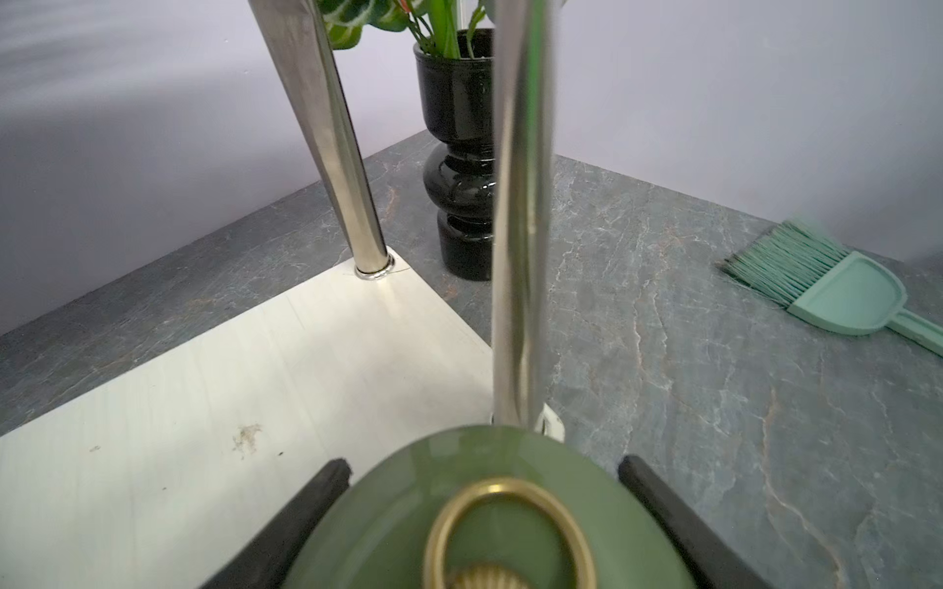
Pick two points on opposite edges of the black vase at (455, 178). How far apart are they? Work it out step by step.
Actual size ≈ 17.3 cm
Edge pixels: (453, 59), (457, 275)
Size in the image = √((457 - 453)² + (275 - 59)²) = 216 px
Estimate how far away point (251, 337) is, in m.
0.215
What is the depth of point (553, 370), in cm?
26.3
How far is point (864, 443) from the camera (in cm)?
21.8
